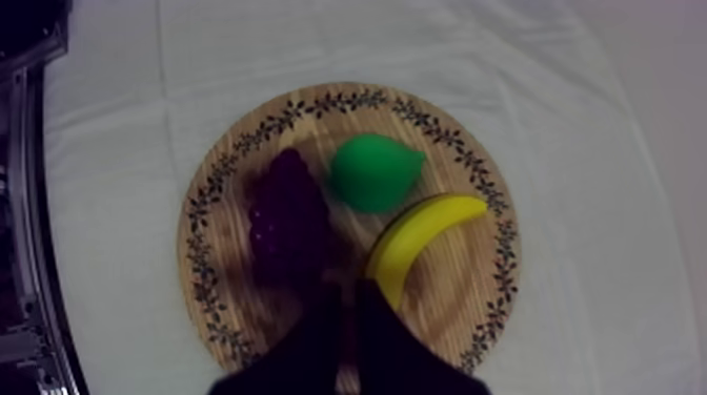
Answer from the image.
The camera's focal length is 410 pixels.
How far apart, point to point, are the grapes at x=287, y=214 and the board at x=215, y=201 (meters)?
approximately 0.077 m
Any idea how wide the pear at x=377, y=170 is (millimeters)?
approximately 68 mm
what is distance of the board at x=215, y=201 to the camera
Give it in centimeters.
approximately 33.2 cm
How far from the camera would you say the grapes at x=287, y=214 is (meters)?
approximately 0.301 m
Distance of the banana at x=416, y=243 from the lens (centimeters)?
approximately 32.3 cm
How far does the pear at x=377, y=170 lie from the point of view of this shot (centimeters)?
approximately 31.2 cm
